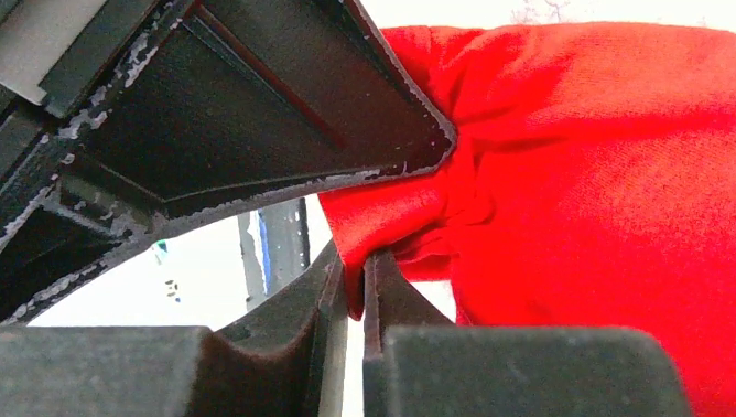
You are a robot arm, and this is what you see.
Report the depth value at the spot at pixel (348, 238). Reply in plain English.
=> The camera is 130 millimetres from the spot at pixel (348, 238).
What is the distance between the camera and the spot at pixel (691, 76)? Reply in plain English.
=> Around 86 millimetres.
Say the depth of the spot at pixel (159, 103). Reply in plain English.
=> It's about 90 millimetres away.
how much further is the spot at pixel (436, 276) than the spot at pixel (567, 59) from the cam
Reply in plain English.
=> About 48 millimetres further away.
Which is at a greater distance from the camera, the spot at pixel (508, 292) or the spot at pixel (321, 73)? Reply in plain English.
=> The spot at pixel (508, 292).
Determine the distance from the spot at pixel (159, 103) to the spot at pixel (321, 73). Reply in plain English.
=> About 34 millimetres, straight-line.
